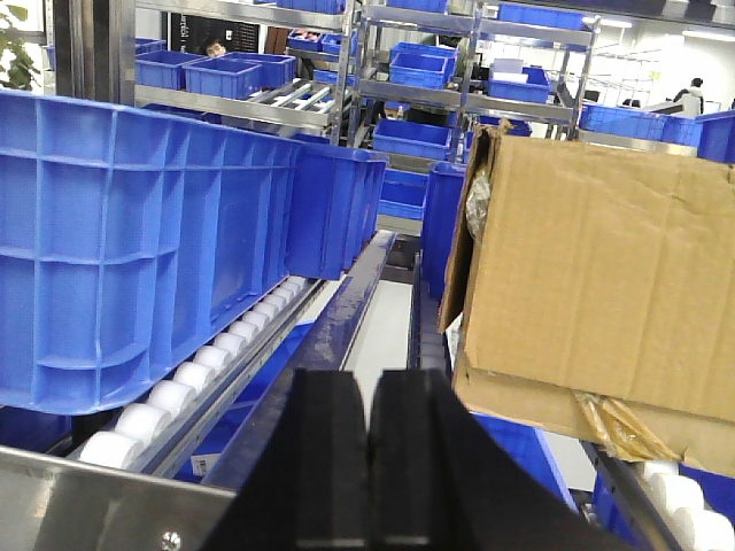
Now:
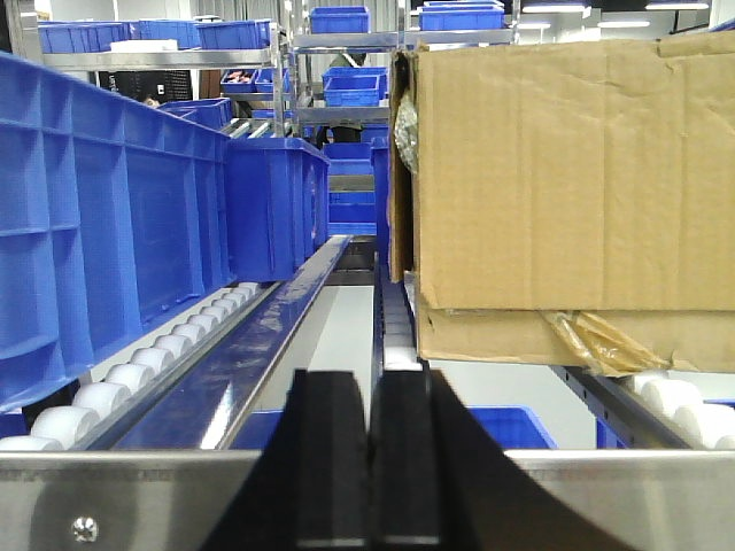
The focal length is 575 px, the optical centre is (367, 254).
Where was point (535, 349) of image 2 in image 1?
[559, 420]
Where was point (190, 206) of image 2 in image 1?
[261, 211]
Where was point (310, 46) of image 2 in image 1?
[383, 18]
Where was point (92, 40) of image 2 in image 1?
out of view
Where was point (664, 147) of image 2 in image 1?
[716, 266]
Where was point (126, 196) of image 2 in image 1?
[216, 215]
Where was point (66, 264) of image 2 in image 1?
[161, 281]
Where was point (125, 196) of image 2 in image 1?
[215, 215]
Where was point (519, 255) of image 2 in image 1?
[561, 336]
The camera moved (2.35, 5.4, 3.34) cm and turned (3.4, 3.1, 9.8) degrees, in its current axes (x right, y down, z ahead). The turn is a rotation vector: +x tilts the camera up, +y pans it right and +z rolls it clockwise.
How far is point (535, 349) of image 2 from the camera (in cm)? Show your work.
Match in image 1: (559, 420)
Lens distortion: small
Without the rotation = (559, 420) rotated by (-3.4, -3.1, -9.8) degrees = (556, 421)
Shift in y = 421 - 349 = 72 px
Pixels from centre = 421 - 254 = 167 px
Depth = (focal length · move down - pixels from centre · move ahead) / shift = (575 · 5.4 - 167 · 3.34) / 72 = (3105 - 557.78) / 72 = 2547.22 / 72 = 35.4 cm
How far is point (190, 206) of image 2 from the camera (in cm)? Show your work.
Match in image 1: (261, 211)
Lens distortion: small
Without the rotation = (261, 211) rotated by (-3.4, -3.1, -9.8) degrees = (226, 266)
Shift in y = 266 - 206 = 60 px
Pixels from centre = 266 - 254 = 12 px
Depth = (focal length · move down - pixels from centre · move ahead) / shift = (575 · 5.4 - 12 · 3.34) / 60 = (3105 - 40.08) / 60 = 3064.92 / 60 = 51.1 cm
